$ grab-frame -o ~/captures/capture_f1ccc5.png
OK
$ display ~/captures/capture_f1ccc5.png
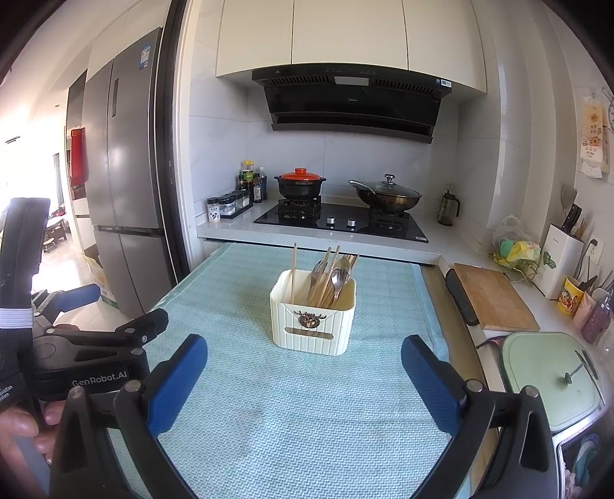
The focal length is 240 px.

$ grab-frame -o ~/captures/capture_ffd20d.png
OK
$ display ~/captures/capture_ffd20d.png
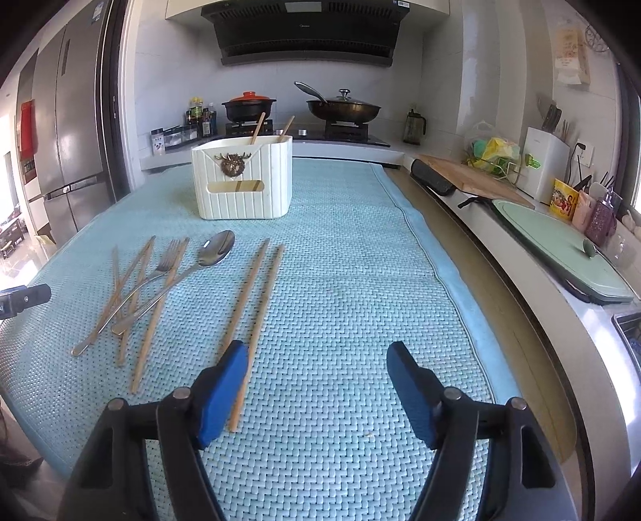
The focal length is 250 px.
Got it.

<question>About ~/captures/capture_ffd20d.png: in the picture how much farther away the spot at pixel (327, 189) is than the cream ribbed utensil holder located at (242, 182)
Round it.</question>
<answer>0.17 m.</answer>
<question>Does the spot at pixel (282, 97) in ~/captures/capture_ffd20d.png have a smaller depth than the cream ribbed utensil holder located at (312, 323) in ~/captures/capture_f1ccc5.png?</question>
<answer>No.</answer>
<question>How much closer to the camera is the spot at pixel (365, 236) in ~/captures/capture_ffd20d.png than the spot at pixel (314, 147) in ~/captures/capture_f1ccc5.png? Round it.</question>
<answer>0.86 m.</answer>
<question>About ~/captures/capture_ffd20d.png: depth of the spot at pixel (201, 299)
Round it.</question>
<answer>0.24 m.</answer>
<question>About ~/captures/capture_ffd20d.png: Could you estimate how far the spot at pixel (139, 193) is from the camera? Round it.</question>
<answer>0.54 m.</answer>
